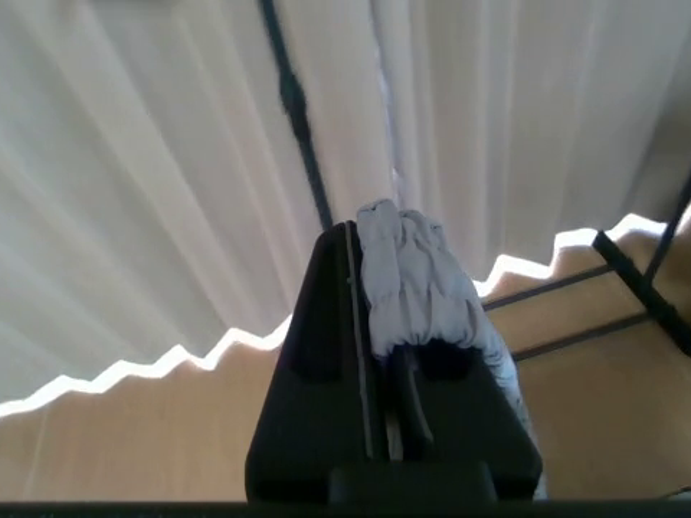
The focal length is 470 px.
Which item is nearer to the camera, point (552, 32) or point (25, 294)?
point (552, 32)

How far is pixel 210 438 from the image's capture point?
1.237 meters

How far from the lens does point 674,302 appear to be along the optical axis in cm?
123.3

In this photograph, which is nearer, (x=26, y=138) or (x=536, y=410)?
(x=26, y=138)

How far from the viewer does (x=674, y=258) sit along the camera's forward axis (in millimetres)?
1317

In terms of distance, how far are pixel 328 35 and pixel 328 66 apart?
58 mm

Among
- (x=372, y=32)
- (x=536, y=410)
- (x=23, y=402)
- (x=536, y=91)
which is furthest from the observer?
(x=23, y=402)

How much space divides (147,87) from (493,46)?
0.599 metres

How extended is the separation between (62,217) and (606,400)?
126.0cm

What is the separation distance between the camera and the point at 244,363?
1358 millimetres

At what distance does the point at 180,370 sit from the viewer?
138.4cm

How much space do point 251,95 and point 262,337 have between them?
774mm

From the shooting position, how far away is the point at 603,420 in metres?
1.094

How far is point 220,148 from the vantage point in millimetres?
884

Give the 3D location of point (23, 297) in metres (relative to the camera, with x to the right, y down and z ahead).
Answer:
(-0.755, 0.090, 1.073)

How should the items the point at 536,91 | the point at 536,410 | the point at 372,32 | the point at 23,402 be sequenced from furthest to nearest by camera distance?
the point at 23,402 → the point at 536,410 → the point at 536,91 → the point at 372,32

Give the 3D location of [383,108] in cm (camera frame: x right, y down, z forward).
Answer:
(6.8, -27.4, 86.2)

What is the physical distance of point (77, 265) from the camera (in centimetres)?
102.7

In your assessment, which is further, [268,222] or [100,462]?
[100,462]

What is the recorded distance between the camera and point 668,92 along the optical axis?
3.385ft

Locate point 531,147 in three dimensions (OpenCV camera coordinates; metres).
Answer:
(0.410, -0.247, 1.056)

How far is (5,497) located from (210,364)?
0.645m

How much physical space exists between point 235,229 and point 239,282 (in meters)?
0.179
